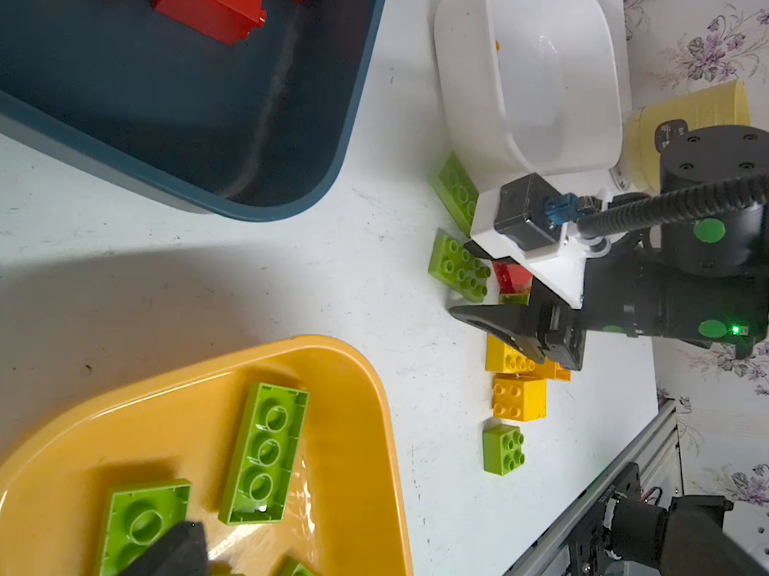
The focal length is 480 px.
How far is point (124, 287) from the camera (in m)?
0.22
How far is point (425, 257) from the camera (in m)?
0.37
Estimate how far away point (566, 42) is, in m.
0.53
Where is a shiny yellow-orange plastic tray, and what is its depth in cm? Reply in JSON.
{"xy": [152, 432], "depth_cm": 22.0}
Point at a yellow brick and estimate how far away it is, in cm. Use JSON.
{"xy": [519, 394], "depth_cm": 41.3}
